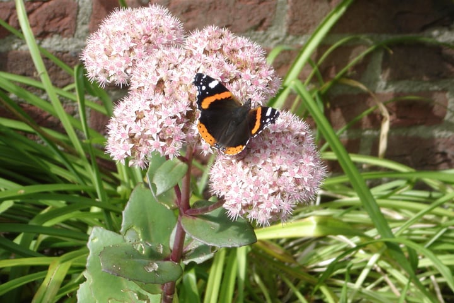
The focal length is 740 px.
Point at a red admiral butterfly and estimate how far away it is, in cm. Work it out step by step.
Pixel: (228, 117)
Edges: (193, 83), (254, 136)
Size in pixels = √((254 - 193)² + (136 - 83)²) = 81 px
Physical size ≈ 4.9 cm
Distance from the camera = focal length × physical size / size in pixels = 740 × 4.9 / 81 = 44.8 cm
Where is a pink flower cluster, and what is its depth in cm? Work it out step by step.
Pixel: (176, 113)
Edges: (101, 26), (313, 198)
Size in pixels = √((313 - 101)² + (198 - 26)²) = 273 px
Physical size ≈ 17.6 cm
Distance from the camera = focal length × physical size / size in pixels = 740 × 17.6 / 273 = 47.7 cm
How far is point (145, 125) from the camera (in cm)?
46.1
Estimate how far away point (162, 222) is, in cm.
53.3
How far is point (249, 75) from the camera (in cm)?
48.4
